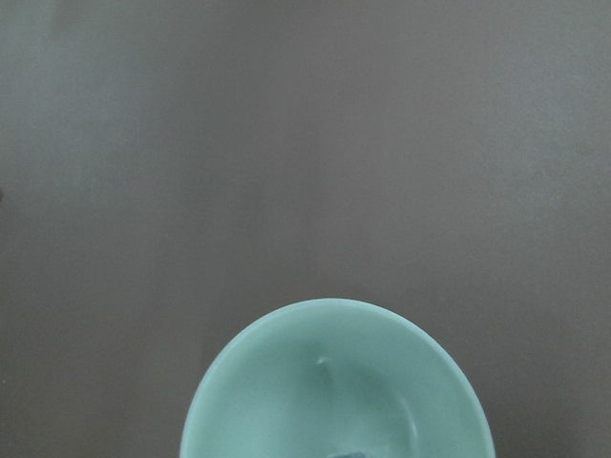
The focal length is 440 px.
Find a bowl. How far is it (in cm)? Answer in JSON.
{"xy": [287, 383], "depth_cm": 23.4}
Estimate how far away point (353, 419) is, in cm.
23.3
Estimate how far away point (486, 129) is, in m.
0.285
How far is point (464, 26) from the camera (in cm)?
31.8
